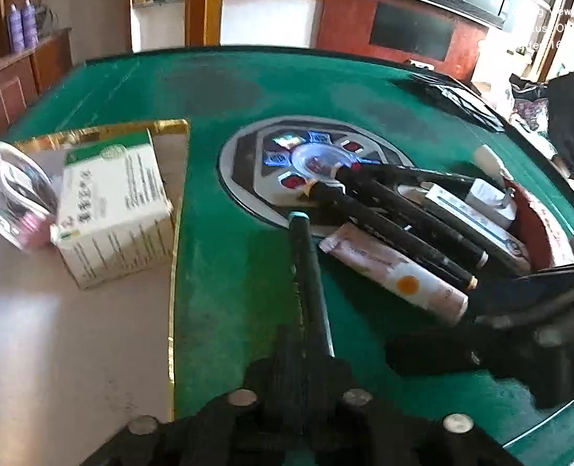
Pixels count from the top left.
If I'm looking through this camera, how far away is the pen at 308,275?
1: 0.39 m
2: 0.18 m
2

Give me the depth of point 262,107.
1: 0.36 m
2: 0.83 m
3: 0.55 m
1

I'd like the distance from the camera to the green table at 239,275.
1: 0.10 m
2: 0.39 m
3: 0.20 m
3

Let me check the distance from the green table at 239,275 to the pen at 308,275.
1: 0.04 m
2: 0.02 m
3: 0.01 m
1

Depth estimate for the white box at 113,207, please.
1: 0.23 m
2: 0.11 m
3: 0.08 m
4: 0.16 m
4

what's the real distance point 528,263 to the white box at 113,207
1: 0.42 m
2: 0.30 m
2

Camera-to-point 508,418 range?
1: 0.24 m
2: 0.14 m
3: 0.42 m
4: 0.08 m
2

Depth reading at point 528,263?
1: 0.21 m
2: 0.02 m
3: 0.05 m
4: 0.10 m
1

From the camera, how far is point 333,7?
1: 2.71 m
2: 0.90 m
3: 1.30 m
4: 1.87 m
3

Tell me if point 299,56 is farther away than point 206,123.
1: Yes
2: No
1

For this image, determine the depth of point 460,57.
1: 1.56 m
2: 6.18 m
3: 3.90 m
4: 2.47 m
1

